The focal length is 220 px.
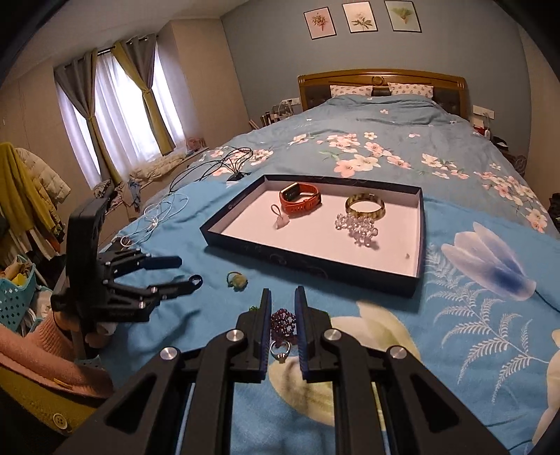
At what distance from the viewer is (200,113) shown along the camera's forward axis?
2141 millimetres

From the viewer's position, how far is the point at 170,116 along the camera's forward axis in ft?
7.053

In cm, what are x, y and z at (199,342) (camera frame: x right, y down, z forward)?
(-8.7, 10.6, 19.8)

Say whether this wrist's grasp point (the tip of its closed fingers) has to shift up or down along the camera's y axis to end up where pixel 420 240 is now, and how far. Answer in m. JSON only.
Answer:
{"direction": "up", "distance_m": 0.038}

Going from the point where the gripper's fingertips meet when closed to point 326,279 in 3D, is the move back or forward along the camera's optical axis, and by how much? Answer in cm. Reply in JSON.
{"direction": "forward", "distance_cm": 10.1}

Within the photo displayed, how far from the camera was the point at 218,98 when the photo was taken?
7.372 feet

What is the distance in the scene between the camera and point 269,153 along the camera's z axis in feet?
3.255

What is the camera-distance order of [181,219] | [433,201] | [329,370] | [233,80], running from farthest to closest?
[233,80]
[181,219]
[433,201]
[329,370]

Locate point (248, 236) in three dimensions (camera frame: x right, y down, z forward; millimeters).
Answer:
(-49, -9, 322)

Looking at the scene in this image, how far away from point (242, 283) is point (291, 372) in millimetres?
121

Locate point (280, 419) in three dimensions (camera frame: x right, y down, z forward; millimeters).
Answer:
(-1, 140, 128)

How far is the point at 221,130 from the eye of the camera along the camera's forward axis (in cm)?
246.0

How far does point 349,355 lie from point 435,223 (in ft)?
0.922

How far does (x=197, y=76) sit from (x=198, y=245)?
2.694m

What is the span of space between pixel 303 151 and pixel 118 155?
2.290 metres

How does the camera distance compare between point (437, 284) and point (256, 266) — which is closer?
point (437, 284)

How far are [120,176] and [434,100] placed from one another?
3.264 m

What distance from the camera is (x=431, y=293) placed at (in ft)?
0.589

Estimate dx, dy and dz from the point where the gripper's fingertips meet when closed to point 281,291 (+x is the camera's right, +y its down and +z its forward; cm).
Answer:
(-0.1, 1.7, 10.3)

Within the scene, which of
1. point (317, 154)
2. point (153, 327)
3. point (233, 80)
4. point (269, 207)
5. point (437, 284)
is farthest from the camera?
point (233, 80)

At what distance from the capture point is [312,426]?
11.8 cm

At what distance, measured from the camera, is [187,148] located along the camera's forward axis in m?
2.397

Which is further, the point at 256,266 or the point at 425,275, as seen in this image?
the point at 256,266

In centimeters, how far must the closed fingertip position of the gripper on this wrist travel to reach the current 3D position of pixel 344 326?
8.8

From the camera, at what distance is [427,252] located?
8.66 inches

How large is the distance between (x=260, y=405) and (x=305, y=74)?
8.964 feet

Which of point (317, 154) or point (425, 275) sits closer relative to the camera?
point (425, 275)
